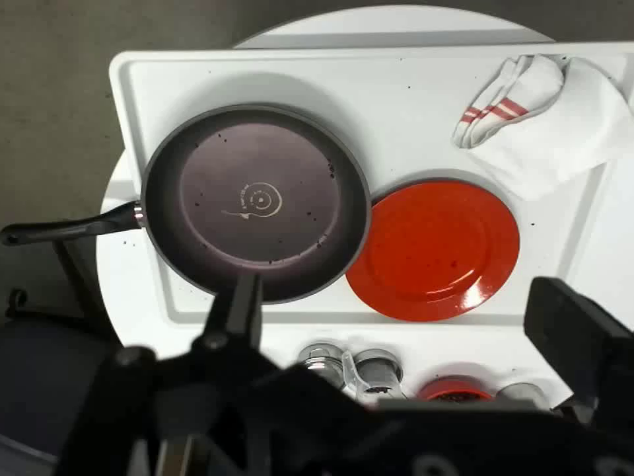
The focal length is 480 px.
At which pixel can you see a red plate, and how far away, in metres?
(436, 241), 0.739 metres

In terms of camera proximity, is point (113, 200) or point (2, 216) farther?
point (2, 216)

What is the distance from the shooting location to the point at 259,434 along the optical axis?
0.10 metres

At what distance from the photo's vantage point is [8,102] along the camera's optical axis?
1431 millimetres

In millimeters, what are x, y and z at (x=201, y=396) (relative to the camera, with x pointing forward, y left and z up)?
(111, 27, -36)

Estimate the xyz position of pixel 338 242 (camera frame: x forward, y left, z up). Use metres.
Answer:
(0.712, -0.031, -0.006)

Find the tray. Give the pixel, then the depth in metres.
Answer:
[393,109], 0.639 metres

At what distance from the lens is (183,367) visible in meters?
0.11

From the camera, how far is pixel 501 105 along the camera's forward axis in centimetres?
62.2

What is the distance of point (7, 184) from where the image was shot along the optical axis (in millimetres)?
1577

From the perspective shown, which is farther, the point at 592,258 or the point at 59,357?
the point at 59,357

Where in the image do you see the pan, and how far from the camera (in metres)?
(256,198), 0.702 metres

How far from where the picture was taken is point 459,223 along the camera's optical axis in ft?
2.36

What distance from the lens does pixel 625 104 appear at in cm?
60.7

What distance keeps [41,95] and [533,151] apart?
1.38 metres

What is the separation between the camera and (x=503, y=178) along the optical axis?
68.1cm

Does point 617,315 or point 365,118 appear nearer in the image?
point 365,118

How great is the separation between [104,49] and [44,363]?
0.88 metres

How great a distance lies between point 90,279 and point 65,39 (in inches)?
32.60

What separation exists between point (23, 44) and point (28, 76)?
0.09m
